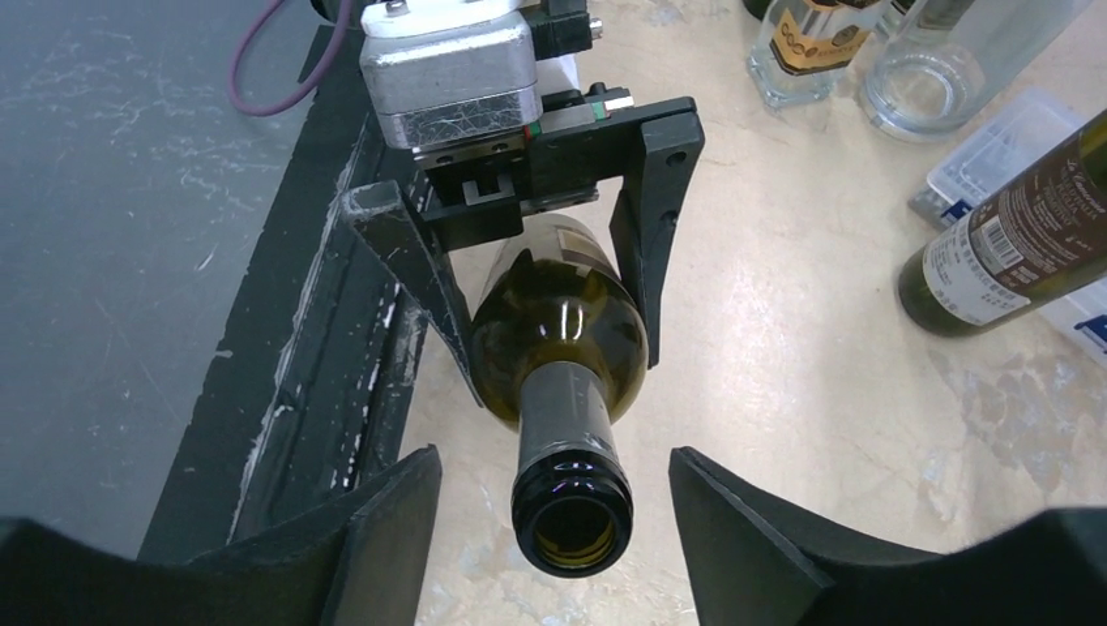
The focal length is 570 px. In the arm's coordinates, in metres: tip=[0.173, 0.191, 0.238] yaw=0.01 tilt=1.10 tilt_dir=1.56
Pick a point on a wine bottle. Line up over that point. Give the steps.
Wine bottle: pixel (559, 329)
Where the gripper would land: (554, 459)
Error right in the image ≈ 0.002 m
Error up in the image ≈ 0.049 m
Image right, in the arm's axes = (cos(yaw), sin(yaw)) = (cos(0.01), sin(0.01)) = (1.000, 0.010)
Image up, in the arm's axes = (-sin(yaw), cos(yaw)) = (-0.010, 1.000)
Move = error right * image right + error up * image up = 0.002 * (1.000, 0.010) + 0.049 * (-0.010, 1.000) = (0.002, 0.049) m
Goal = tip + move = (0.173, 0.191) + (0.002, 0.049) = (0.175, 0.240) m
Distance to move = sqrt(0.002^2 + 0.049^2) = 0.049 m
Already lined up (within 0.02 m)? 0.049 >= 0.02, so no
